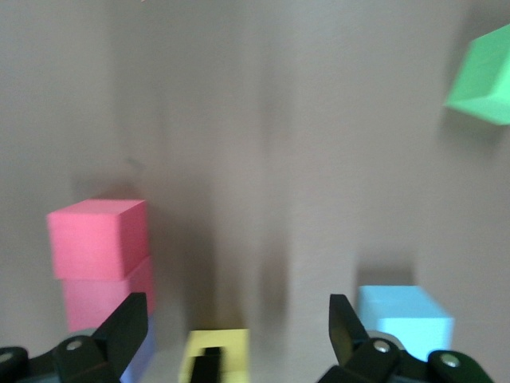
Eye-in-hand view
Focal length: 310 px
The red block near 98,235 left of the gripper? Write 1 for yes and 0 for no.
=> 1
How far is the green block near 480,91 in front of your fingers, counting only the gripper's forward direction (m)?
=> The green block near 480,91: 0.096 meters.
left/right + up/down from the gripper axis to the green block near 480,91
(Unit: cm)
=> The in-plane displacement from the gripper axis to the green block near 480,91 amounts to 19.0 centimeters right and 13.8 centimeters up.
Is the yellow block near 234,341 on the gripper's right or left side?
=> Left, judging by the image.
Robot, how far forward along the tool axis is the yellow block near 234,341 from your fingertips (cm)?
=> Still 14.4 centimeters.
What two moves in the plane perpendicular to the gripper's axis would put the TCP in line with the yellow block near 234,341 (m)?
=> It's 0.014 meters left and 0.101 meters down in the gripper's frame.
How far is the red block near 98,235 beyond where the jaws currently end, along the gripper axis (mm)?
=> Close to 98 millimeters.
